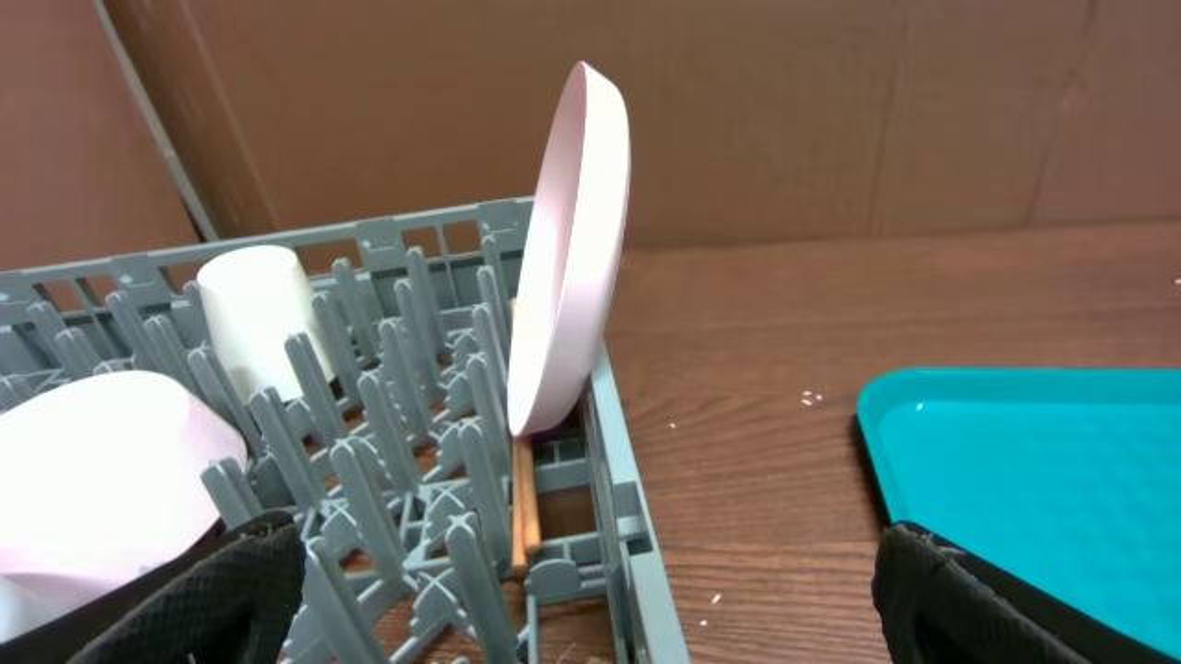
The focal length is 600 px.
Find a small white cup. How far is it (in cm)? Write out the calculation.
Position in the image: (251, 283)
Endpoints: (244, 249), (284, 399)
Span in the image = sqrt((284 - 244)^2 + (399 - 249)^2) = 155 px
Actual span: about 10.0 cm
Distance = focal length * actual span / span in the image = 600 * 10.0 / 155 = 38.7 cm
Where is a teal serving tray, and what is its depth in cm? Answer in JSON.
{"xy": [1026, 454], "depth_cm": 31.9}
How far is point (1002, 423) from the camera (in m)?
0.339
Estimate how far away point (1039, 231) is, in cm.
55.3
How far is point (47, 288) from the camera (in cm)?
45.8
